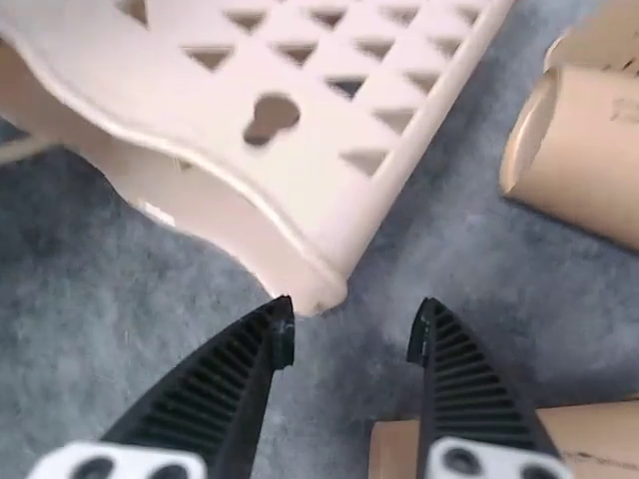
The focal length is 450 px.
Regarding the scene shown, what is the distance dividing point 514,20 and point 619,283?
0.442 ft

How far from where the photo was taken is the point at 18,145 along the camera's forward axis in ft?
0.58

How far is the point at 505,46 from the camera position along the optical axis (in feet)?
0.72

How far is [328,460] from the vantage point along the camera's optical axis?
0.16m

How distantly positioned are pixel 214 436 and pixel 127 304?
98mm

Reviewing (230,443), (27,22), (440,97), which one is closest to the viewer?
(230,443)

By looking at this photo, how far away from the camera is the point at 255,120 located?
0.379ft

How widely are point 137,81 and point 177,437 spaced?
7.8 centimetres

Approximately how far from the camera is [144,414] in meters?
0.08

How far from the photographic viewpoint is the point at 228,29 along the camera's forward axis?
118 millimetres

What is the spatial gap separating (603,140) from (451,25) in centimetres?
6.4

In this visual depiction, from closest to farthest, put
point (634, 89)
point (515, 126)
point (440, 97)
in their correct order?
1. point (440, 97)
2. point (634, 89)
3. point (515, 126)

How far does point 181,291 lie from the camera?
0.17 metres

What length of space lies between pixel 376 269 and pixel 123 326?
9.6cm

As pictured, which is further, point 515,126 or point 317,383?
point 515,126

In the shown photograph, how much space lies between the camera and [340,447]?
16.0 cm

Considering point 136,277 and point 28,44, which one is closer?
point 28,44

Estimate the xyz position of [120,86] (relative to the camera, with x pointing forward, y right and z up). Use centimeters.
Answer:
(10.4, -4.4, 3.4)

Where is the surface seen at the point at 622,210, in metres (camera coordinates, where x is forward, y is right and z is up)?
(0.159, 0.108, 0.008)

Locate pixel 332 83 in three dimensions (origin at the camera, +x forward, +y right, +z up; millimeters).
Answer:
(122, 5, 41)

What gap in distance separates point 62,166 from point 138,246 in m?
0.04

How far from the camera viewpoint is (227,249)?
174 mm

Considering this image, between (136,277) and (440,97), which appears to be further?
(136,277)
